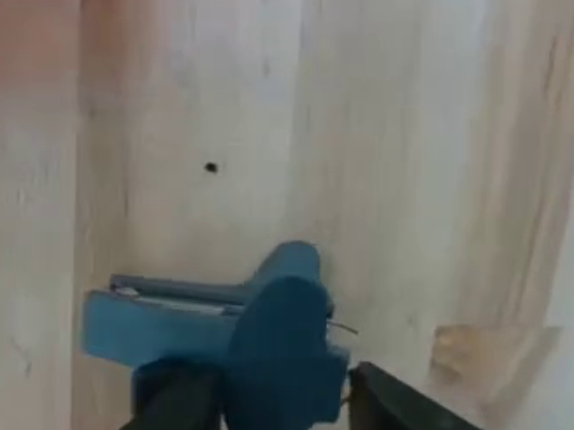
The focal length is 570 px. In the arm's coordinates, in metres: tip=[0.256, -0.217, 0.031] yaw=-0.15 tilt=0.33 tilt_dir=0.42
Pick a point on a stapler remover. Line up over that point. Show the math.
Stapler remover: pixel (158, 323)
Going straight down, the gripper lands at: (285, 388)
Offset right in the image ≈ -0.023 m
Offset up in the image ≈ 0.014 m
Image right, in the arm's axes = (cos(yaw), sin(yaw)) = (cos(-0.15), sin(-0.15)) = (0.989, -0.149)
Image up, in the arm's axes = (-sin(yaw), cos(yaw)) = (0.149, 0.989)
Move = offset right · image right + offset up · image up = -0.023 · (0.989, -0.149) + 0.014 · (0.149, 0.989) = (-0.021, 0.017) m
Target = tip + move = (0.256, -0.217) + (-0.021, 0.017) = (0.235, -0.200) m
Distance to move = √((-0.021)² + 0.017²) = 0.027 m
Lined up already (within 0.02 m)? 0.027 ≥ 0.02, so no
